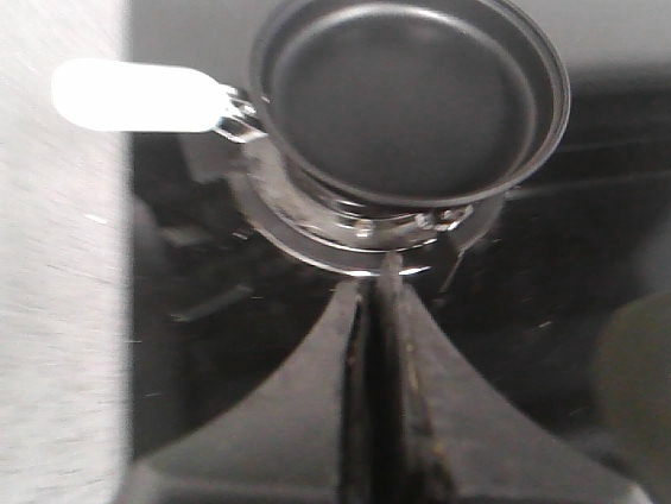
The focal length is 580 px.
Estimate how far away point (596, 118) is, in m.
0.41
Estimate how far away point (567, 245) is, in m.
0.36
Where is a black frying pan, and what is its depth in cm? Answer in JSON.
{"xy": [405, 84], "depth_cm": 34.2}
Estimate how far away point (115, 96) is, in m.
0.24
